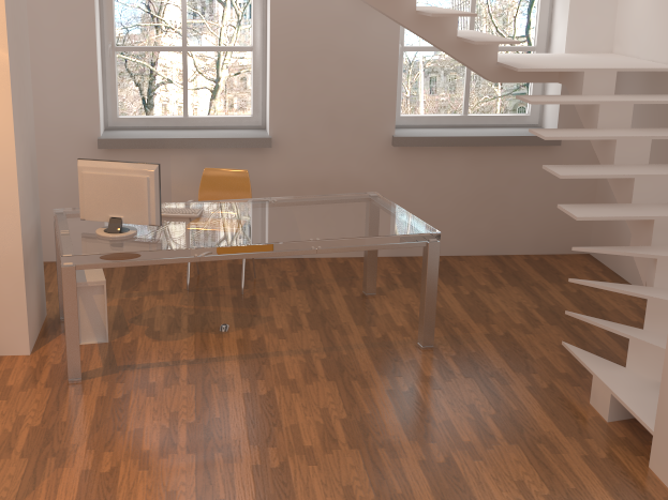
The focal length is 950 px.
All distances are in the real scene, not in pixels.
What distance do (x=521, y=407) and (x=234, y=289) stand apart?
250 centimetres

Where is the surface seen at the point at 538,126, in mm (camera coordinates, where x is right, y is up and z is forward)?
(1690, 1022, 8067)

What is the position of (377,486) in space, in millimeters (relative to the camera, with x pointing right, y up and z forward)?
(198, -1081, 4355)

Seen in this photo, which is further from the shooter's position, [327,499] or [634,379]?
[634,379]

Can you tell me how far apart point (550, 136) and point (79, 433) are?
330 cm

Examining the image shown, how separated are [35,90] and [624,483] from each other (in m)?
4.96

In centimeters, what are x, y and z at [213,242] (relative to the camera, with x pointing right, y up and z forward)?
(-69, 4, 543)

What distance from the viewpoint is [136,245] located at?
17.4ft

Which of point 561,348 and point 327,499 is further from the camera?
point 561,348

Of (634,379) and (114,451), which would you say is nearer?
(114,451)

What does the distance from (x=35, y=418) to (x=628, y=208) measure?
11.6 feet

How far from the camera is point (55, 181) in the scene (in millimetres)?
7266

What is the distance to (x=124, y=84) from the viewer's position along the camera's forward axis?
30.1 ft

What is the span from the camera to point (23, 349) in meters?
5.62

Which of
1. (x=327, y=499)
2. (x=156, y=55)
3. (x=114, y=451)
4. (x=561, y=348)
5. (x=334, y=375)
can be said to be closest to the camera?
(x=327, y=499)

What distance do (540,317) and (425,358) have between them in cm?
115

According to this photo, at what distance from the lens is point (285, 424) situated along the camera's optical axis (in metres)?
4.91

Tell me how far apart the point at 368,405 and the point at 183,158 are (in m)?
3.01

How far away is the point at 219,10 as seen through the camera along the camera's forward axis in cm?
911

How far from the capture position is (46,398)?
5080 millimetres

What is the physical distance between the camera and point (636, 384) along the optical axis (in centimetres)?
511

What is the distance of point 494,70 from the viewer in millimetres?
6832

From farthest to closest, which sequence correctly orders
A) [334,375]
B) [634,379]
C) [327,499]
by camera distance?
[334,375] > [634,379] > [327,499]
